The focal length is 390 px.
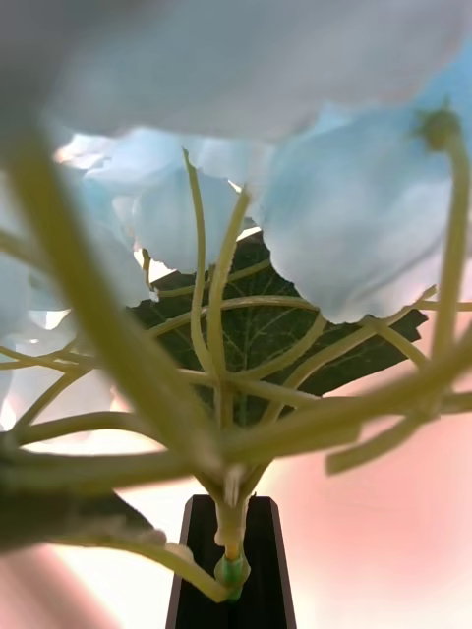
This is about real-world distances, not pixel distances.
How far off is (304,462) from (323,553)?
5.5cm

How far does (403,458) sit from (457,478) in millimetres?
35

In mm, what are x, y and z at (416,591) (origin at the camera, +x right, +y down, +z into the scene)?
(105, 160, 220)

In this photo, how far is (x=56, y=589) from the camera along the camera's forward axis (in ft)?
0.69

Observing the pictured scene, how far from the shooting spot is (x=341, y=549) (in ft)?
0.71

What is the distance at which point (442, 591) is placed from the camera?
0.725 ft

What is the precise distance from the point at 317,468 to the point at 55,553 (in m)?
0.15

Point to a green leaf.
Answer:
(266,334)

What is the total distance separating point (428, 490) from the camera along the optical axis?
0.22 m

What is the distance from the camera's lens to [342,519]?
0.22 meters

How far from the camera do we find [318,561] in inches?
8.51

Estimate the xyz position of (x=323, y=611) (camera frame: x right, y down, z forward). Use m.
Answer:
(0.051, 0.170, 0.218)

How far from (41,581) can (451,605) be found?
0.764 ft

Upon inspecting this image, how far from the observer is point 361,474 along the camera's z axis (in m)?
0.21

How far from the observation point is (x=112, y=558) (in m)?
0.21
